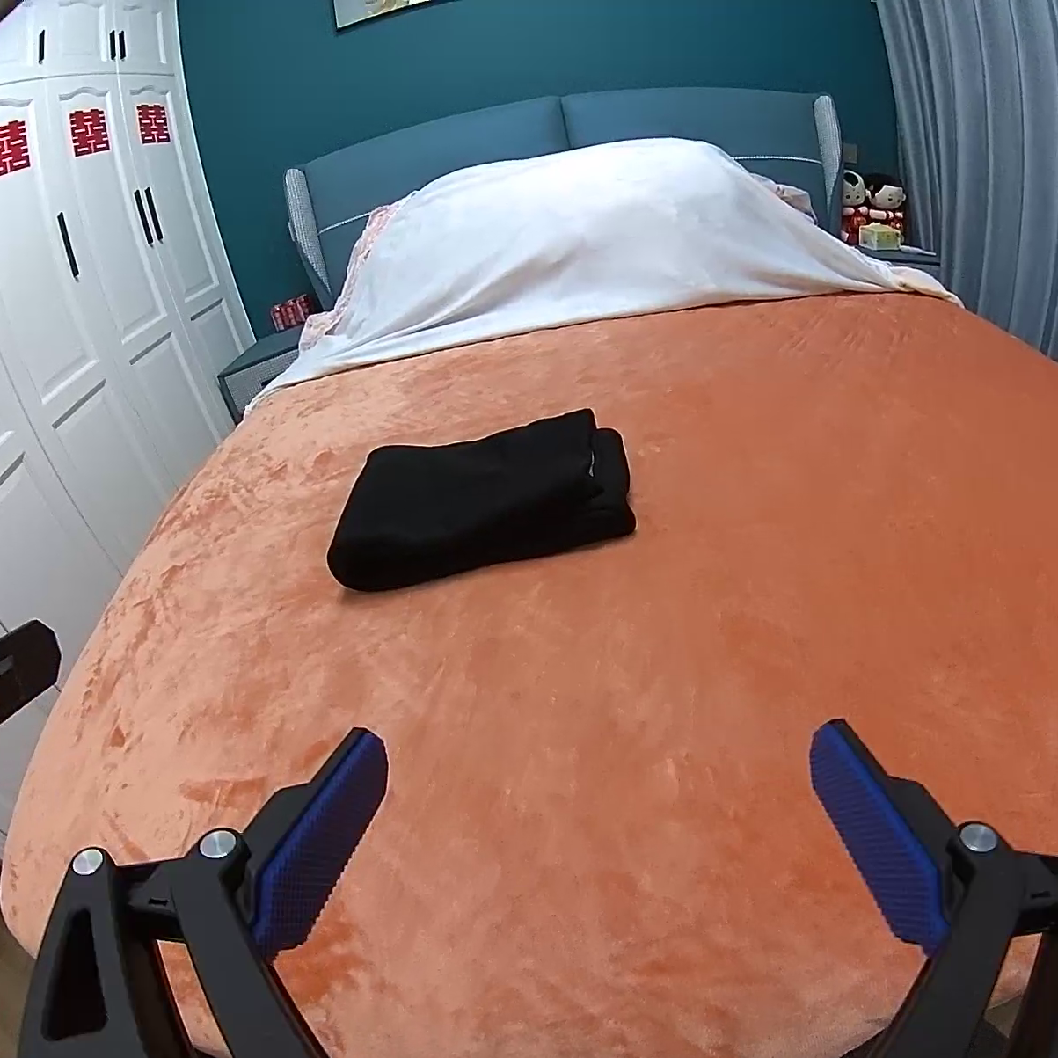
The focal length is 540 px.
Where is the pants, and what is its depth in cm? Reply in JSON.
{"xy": [485, 515], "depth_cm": 47.6}
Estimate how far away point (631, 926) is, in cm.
24.5
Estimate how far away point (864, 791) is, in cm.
8.4
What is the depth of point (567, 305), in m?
0.999
